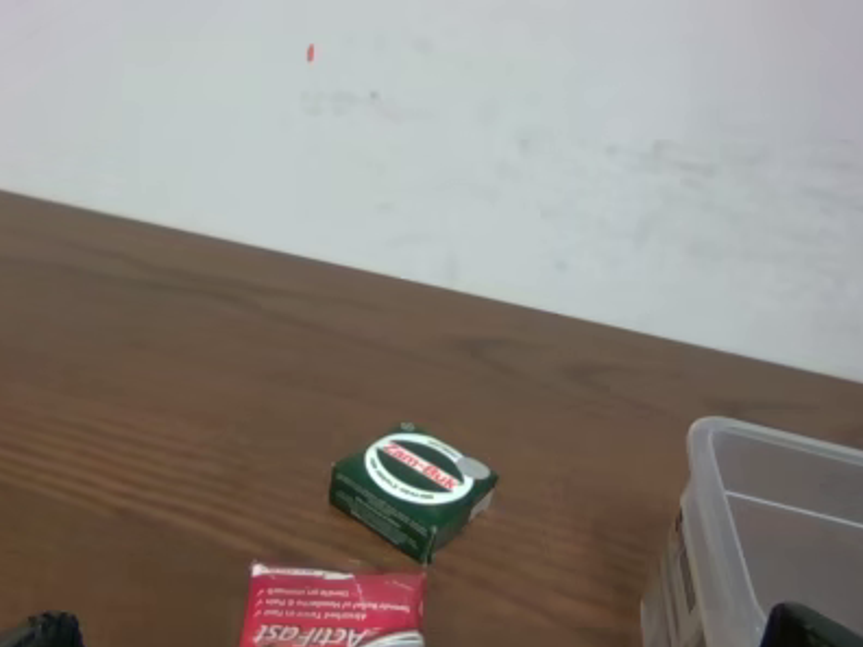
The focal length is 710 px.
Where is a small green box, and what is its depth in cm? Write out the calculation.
Location: (412, 489)
Endpoints: (360, 452), (466, 523)
Size in the image = sqrt((466 - 360)^2 + (523 - 452)^2) = 128 px
Physical size ≈ 6.2 cm
Distance from the camera = focal length * physical size / size in the image = 710 * 6.2 / 128 = 34.4 cm
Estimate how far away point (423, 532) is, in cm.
32.9
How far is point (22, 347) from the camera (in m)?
0.44
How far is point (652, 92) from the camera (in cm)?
51.5
